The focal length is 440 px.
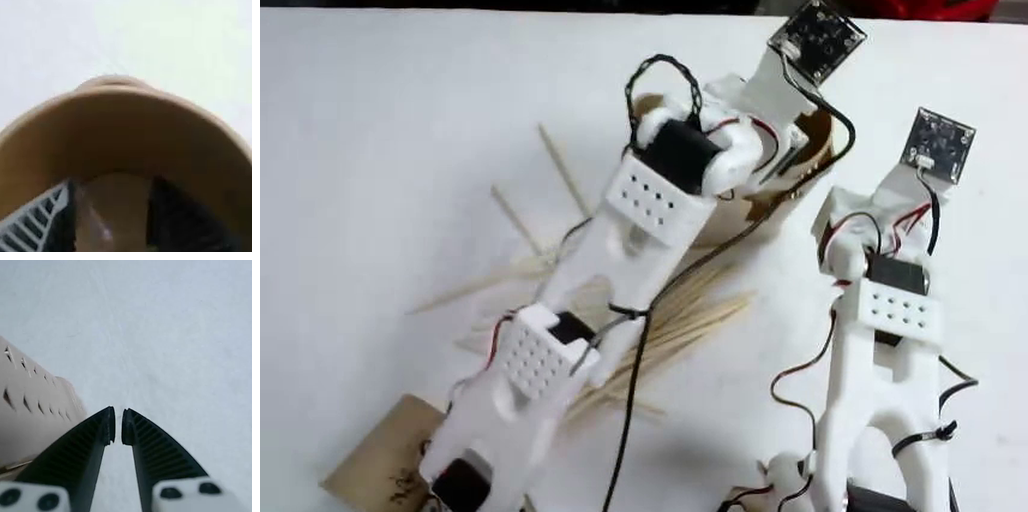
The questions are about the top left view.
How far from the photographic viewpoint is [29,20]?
333 mm

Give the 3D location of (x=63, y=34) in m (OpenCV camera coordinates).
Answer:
(-0.047, -0.068, 0.326)

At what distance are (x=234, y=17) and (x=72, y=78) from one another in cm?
12.4

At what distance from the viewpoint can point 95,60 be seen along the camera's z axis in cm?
31.6

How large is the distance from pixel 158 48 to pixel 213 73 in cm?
4.3

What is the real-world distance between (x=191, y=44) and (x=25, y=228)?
0.770 feet

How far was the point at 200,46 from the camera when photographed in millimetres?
313

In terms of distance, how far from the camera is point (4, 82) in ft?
1.033

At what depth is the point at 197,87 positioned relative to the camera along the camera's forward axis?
301 millimetres

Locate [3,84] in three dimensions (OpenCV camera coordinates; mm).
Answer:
(-89, -30, 314)

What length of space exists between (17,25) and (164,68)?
0.389 ft

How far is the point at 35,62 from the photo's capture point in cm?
32.0

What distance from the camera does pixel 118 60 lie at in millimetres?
314

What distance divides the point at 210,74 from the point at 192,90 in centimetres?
1.7

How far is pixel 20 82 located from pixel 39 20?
0.175ft

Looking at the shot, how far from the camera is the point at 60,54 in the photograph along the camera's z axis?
0.320 meters

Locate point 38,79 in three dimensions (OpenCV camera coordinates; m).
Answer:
(-0.063, -0.033, 0.314)

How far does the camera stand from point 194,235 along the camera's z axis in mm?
105
